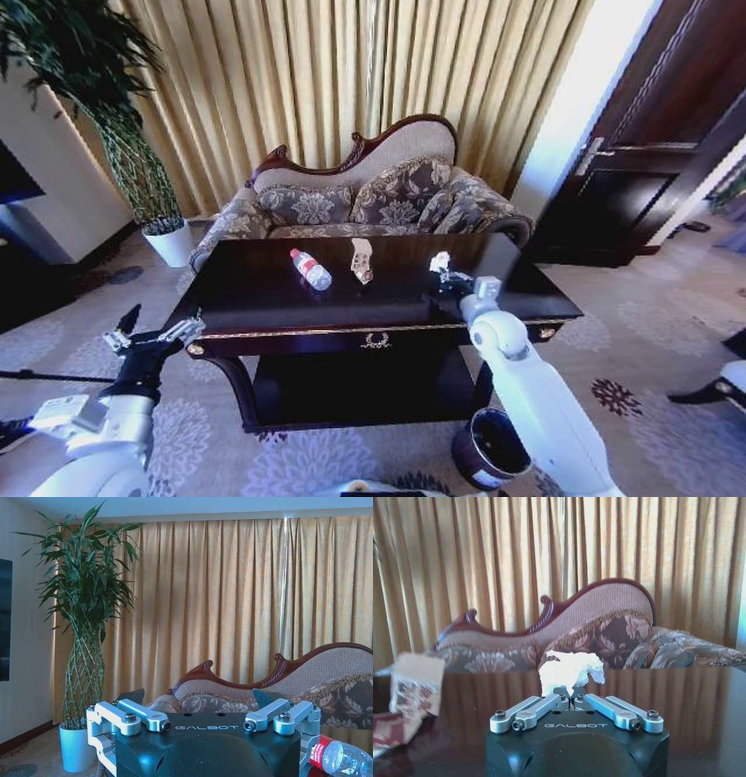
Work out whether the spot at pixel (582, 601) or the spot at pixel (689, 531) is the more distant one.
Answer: the spot at pixel (689, 531)
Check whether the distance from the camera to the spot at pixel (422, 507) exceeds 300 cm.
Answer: nope
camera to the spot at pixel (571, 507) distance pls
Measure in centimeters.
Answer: 204 cm
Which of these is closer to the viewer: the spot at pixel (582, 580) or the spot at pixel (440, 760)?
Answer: the spot at pixel (440, 760)
